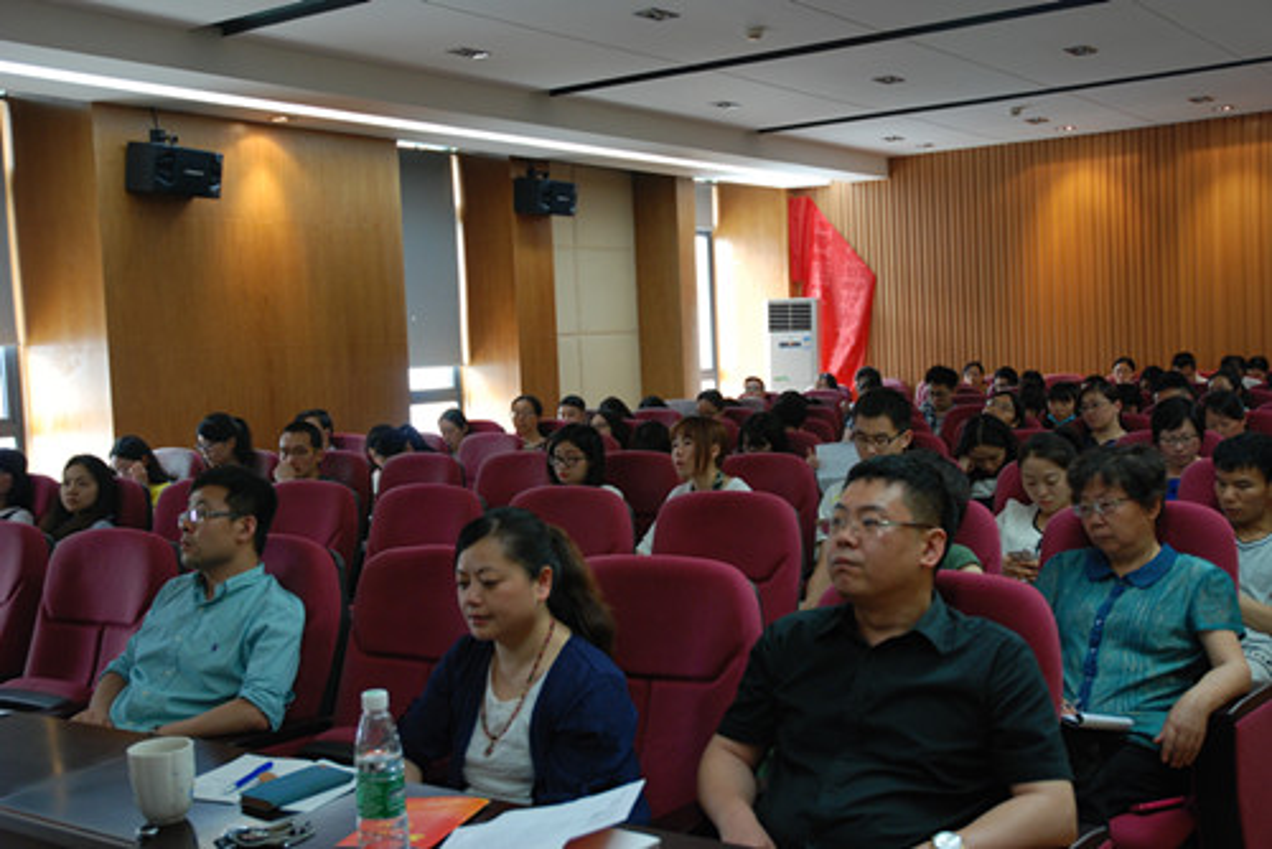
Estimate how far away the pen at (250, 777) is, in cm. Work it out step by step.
Edge pixels: (233, 789), (274, 763)
True size parallel to the image plane ≈ 7.2 cm
Size in pixels = √((274 − 233)² + (789 − 763)²) = 49 px
Focal length ≈ 1520 px
Distance = focal length × true size ÷ size in pixels = 1520 × 7.2 ÷ 49 = 223.3 cm
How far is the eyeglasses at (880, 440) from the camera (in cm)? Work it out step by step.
Edge pixels: (851, 436), (902, 439)
True size parallel to the image plane ≈ 16.3 cm
Size in pixels = √((902 − 851)² + (439 − 436)²) = 51 px
Distance = focal length × true size ÷ size in pixels = 1520 × 16.3 ÷ 51 = 485.8 cm
